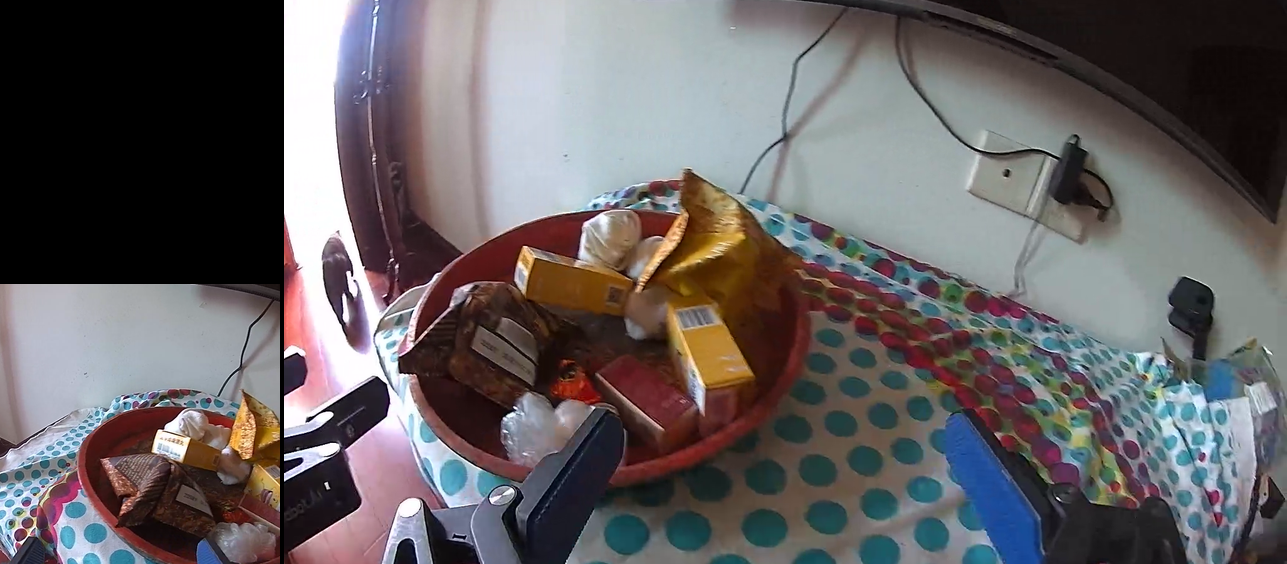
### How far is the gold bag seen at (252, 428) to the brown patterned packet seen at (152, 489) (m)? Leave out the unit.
0.183

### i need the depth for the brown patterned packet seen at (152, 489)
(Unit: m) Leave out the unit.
0.180

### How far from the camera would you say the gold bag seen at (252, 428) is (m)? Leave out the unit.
0.281

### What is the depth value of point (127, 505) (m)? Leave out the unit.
0.174

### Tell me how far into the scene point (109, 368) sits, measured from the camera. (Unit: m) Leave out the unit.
0.714

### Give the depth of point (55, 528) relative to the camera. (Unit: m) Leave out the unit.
0.218

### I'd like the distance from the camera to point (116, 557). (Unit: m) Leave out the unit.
0.183

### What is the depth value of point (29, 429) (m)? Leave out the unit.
1.086

